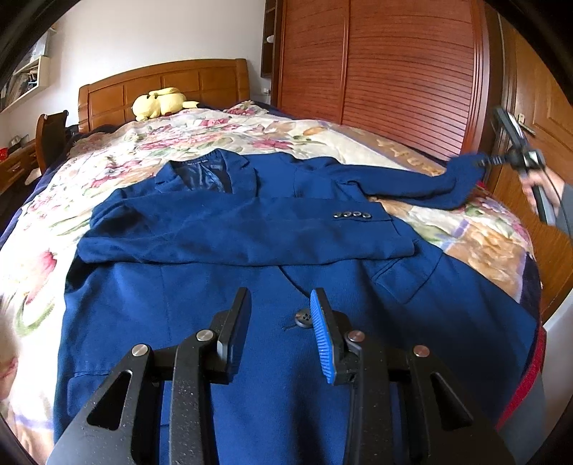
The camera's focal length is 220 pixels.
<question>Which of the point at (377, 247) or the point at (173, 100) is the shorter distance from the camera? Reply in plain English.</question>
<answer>The point at (377, 247) sits closer.</answer>
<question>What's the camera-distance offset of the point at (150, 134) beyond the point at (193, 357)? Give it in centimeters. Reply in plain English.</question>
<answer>The gap is 88.2 centimetres.</answer>
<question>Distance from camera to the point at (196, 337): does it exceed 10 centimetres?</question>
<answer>No</answer>
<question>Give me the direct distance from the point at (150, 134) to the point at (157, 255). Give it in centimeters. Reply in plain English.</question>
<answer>About 109.9 centimetres apart.</answer>
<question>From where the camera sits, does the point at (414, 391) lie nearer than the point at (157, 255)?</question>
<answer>Yes</answer>
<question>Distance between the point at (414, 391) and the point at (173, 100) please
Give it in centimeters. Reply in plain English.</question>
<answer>roughly 163.1 centimetres</answer>
